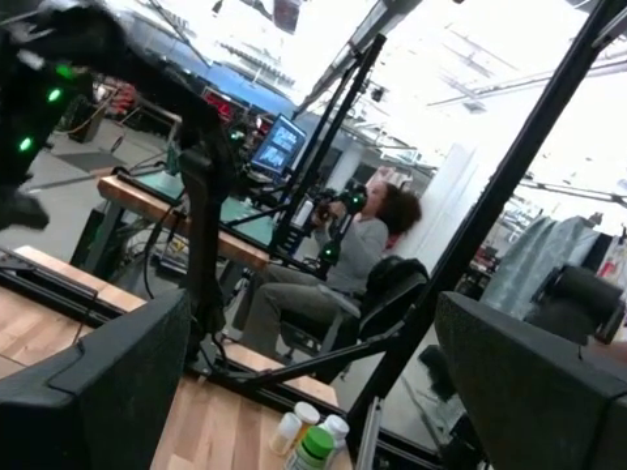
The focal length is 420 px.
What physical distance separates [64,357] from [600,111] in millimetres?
4339

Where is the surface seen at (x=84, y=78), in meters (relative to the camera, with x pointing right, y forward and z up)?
(-0.228, 0.403, 0.155)

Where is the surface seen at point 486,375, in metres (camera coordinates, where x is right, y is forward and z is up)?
(0.035, 0.088, -0.029)

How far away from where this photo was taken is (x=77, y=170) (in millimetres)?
4336

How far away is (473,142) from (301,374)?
4.396m

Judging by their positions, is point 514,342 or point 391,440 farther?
point 391,440

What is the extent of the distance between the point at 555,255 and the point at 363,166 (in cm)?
262.0

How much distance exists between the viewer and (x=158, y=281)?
273.2 centimetres

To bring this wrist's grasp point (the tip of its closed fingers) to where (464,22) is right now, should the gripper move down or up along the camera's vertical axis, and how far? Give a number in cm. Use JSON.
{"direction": "up", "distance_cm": 184.4}

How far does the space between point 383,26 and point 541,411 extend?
2989 mm

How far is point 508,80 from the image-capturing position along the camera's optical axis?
4.226 meters

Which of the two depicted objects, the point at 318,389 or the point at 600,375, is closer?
the point at 600,375

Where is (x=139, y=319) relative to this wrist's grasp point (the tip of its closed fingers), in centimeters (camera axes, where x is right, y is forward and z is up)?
(-3.7, -2.7, 0.3)

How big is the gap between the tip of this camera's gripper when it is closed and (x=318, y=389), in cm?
87.2

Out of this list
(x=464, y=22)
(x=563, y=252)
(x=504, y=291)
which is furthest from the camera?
(x=464, y=22)

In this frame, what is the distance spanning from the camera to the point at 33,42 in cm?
37.2

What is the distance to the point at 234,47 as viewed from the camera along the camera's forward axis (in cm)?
501.8

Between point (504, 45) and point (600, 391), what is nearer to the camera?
point (600, 391)

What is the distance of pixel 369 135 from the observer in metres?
4.964

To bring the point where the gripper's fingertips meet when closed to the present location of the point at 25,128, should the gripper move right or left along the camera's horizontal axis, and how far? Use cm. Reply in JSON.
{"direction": "left", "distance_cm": 27.7}

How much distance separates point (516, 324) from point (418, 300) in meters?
0.713

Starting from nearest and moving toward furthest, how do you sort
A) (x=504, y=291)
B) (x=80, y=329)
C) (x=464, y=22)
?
(x=80, y=329) < (x=504, y=291) < (x=464, y=22)

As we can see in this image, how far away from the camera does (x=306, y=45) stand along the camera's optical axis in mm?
4998

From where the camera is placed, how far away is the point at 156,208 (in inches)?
66.29

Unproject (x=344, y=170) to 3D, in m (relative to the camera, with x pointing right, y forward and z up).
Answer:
(0.350, 5.019, 0.758)

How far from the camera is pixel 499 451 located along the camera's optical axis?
8.4 cm

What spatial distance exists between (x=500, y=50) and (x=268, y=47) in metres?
2.541
